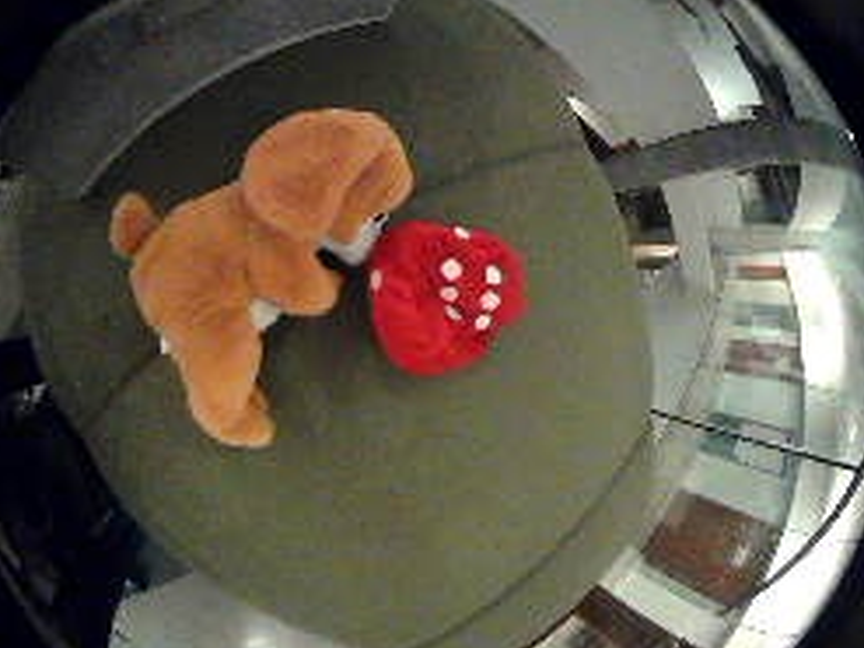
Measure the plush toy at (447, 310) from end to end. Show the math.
Actual size ≈ 9.1 cm
Edges: (447, 225), (447, 369)
Size in the image = 369 − 225 = 144 px
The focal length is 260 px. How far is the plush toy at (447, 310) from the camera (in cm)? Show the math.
Distance from the camera = focal length × actual size ÷ size in the image = 260 × 9.1 ÷ 144 = 16.4 cm
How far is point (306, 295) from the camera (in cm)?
12.5
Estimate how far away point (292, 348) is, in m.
0.180
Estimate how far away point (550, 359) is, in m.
0.282
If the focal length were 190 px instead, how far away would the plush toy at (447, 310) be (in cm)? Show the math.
Distance from the camera = focal length × actual size ÷ size in the image = 190 × 9.1 ÷ 144 = 12.0 cm
